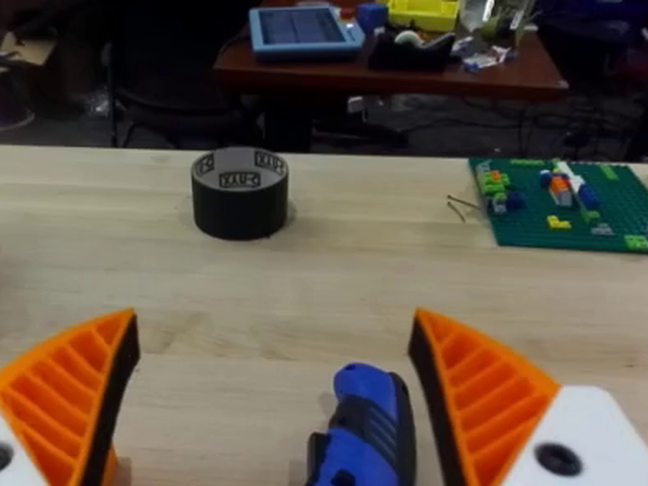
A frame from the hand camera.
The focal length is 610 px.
(1) 0.06 meters of clearance, enough for the black tape roll?
A) Yes
B) No
Solution: B)
(2) I'd like the distance from the camera to the black tape roll.
A) 0.344 meters
B) 0.823 meters
C) 1.274 meters
D) 0.532 meters
Solution: D)
